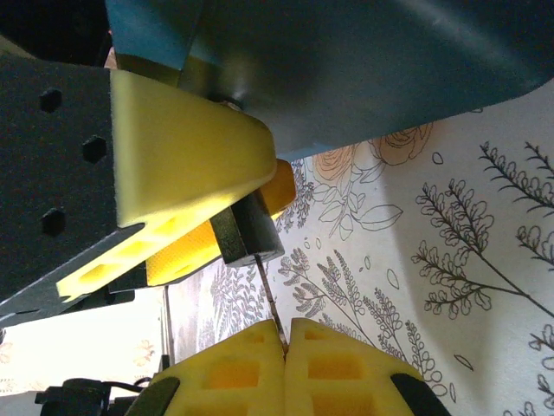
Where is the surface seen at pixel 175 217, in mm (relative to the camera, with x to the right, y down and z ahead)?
(-24, 2, 76)

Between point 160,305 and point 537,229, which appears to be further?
point 160,305

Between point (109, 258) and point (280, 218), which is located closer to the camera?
point (109, 258)

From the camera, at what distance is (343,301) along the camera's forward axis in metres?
0.122

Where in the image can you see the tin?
(346,70)

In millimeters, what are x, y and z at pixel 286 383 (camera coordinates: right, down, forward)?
(1, 32, 61)

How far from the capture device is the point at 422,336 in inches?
3.45

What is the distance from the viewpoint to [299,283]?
156 millimetres

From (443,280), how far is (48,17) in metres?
0.151

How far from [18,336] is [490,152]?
33.14 inches

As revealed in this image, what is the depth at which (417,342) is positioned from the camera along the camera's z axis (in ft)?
0.292

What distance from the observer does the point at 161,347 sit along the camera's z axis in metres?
0.619

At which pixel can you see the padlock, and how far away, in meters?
[247,232], 0.090 meters

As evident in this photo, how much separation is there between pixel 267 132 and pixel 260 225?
0.084 ft

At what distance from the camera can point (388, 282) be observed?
0.103 m

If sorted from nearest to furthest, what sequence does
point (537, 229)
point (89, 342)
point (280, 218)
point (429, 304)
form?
point (537, 229)
point (429, 304)
point (280, 218)
point (89, 342)

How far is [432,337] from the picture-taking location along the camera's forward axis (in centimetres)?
8.5

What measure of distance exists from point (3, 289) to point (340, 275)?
99 millimetres

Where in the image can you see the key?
(267, 290)

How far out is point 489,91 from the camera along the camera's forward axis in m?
0.072
